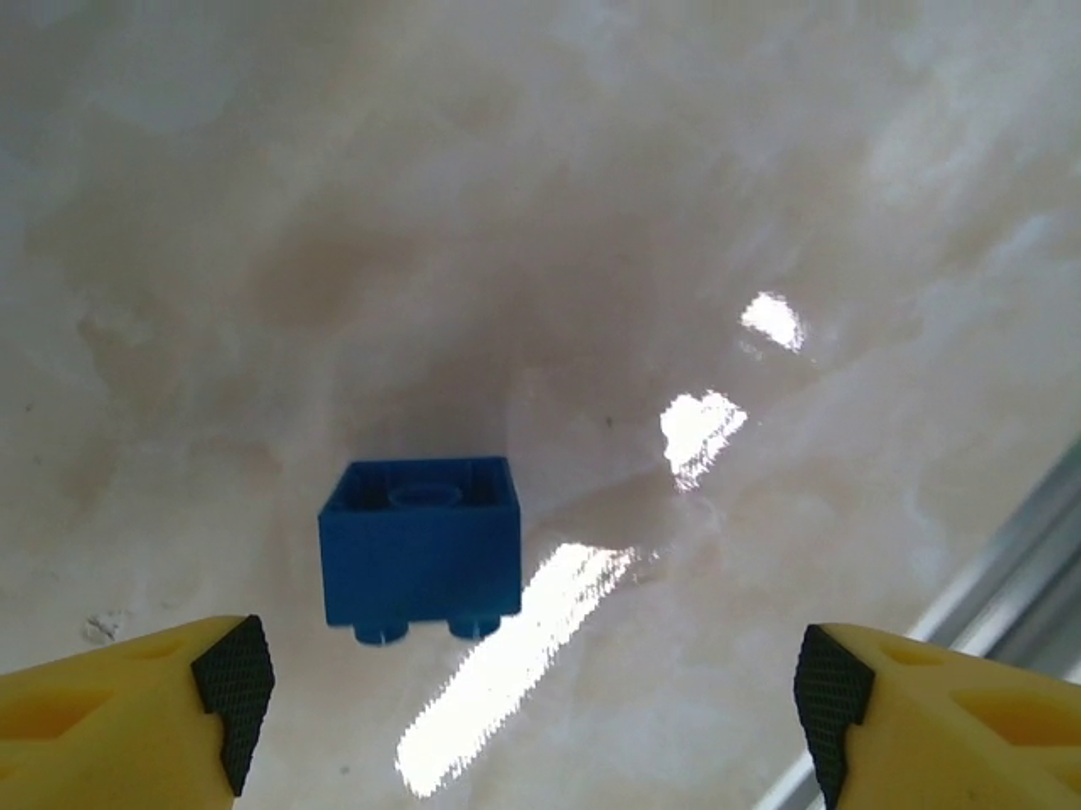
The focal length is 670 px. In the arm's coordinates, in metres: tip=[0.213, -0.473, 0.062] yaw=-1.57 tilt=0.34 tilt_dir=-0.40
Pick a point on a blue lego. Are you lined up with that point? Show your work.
Blue lego: pixel (421, 547)
Spot straight below the gripper: (522, 608)
Offset right in the image ≈ -0.016 m
Offset up in the image ≈ 0.011 m
Image right, in the arm's axes = (cos(yaw), sin(yaw)) = (cos(-1.57), sin(-1.57)) = (0.001, -1.000)
Image up, in the arm's axes = (-sin(yaw), cos(yaw)) = (1.000, 0.001)
Move = offset right × image right + offset up × image up = -0.016 × (0.001, -1.000) + 0.011 × (1.000, 0.001) = (0.011, 0.016) m
New position = tip + move = (0.213, -0.473) + (0.011, 0.016) = (0.224, -0.457) m
Length of the move = √(0.011² + 0.016²) = 0.019 m
Lined up (within 0.02 m)? 0.019 < 0.02, so yes
